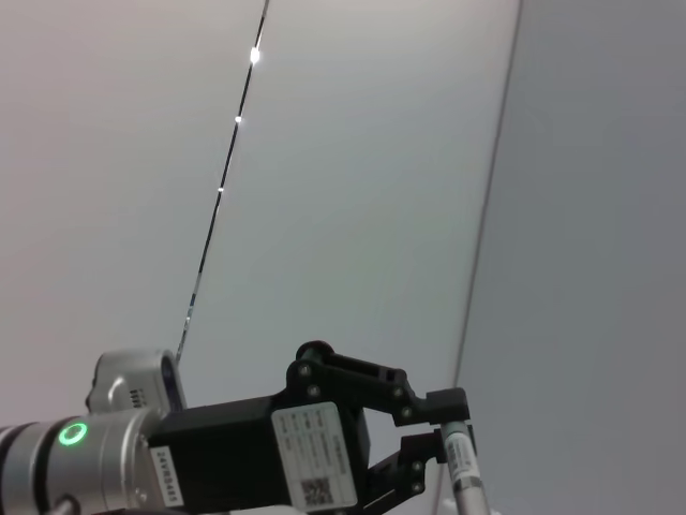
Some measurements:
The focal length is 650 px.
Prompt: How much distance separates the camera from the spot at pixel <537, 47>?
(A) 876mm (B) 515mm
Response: A

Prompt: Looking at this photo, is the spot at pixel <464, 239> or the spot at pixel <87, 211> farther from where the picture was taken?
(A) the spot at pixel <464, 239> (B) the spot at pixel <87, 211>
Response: A

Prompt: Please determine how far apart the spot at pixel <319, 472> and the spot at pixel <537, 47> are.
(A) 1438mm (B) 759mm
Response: B

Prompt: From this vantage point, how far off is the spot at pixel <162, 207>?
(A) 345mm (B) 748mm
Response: B

